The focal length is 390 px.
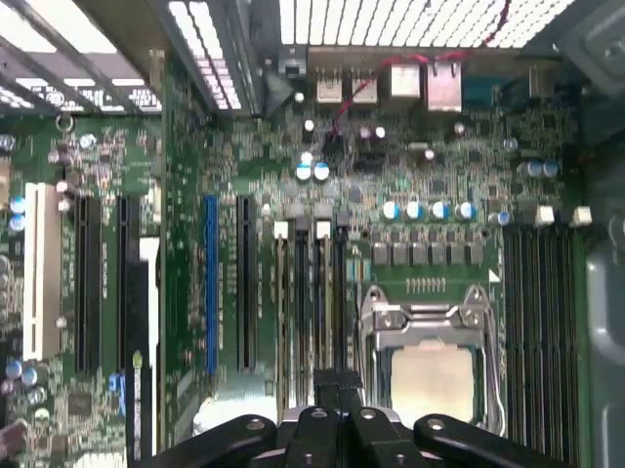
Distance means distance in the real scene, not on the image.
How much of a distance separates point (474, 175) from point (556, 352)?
10.6 cm

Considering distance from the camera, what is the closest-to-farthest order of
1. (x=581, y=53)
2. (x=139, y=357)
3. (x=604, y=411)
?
(x=139, y=357) → (x=581, y=53) → (x=604, y=411)

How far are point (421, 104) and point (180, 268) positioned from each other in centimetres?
13.7

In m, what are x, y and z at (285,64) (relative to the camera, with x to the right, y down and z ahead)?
(-0.012, -0.084, 0.184)

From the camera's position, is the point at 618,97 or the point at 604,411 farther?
the point at 604,411

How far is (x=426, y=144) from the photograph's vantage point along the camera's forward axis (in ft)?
0.684

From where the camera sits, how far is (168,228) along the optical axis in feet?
0.451

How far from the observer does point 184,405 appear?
0.502 ft

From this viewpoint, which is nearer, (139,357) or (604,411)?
(139,357)

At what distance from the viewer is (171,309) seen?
14.0 cm

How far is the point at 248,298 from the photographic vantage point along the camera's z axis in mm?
202

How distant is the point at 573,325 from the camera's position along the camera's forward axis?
8.18 inches

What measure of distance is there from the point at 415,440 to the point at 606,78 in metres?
0.166

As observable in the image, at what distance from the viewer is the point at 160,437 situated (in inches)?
5.18

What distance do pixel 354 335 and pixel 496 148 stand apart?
13.0 centimetres

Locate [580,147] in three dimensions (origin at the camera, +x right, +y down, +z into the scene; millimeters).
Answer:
(149, -51, 211)

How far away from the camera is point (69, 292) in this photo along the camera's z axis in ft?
0.654
